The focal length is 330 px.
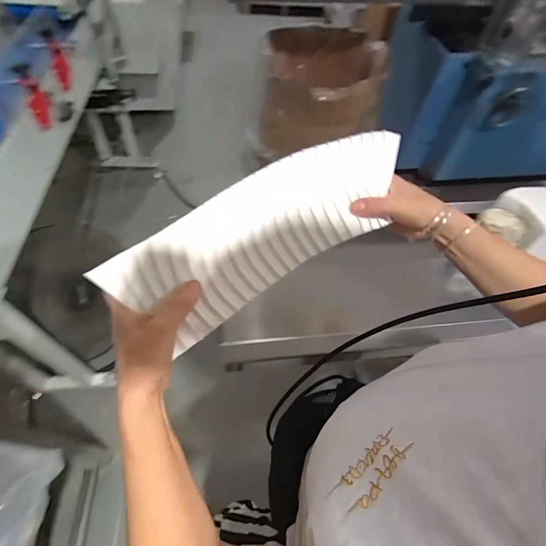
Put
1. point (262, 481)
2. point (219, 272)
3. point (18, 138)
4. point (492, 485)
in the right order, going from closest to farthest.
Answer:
point (492, 485), point (219, 272), point (18, 138), point (262, 481)

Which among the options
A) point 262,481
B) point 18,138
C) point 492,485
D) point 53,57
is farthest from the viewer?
point 262,481

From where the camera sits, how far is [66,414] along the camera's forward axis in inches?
53.25

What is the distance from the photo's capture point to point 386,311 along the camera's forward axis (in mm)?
646

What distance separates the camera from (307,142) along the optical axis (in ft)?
5.637

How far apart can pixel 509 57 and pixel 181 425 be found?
2222 mm

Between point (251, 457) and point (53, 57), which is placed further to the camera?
point (251, 457)

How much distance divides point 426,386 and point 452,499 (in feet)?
0.371

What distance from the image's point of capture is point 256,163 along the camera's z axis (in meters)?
2.074

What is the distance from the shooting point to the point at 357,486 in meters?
0.199

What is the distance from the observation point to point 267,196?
0.372m

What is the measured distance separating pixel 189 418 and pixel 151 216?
114.1 centimetres

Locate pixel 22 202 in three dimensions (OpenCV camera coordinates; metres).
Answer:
(-0.663, -0.186, 0.881)

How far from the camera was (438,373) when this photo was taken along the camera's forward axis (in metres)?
0.275

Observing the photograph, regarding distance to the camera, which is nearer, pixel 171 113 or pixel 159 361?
pixel 159 361

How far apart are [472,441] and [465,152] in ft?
6.306

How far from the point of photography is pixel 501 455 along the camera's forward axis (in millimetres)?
161

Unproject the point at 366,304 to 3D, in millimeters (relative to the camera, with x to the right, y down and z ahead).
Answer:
(182, 63, 652)

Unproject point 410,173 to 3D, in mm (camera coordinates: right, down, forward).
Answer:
(821, -594, 1991)

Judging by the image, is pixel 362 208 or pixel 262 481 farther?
pixel 262 481

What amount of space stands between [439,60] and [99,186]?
1774 millimetres

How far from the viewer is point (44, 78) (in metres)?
1.025

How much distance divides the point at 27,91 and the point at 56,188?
2.694 feet
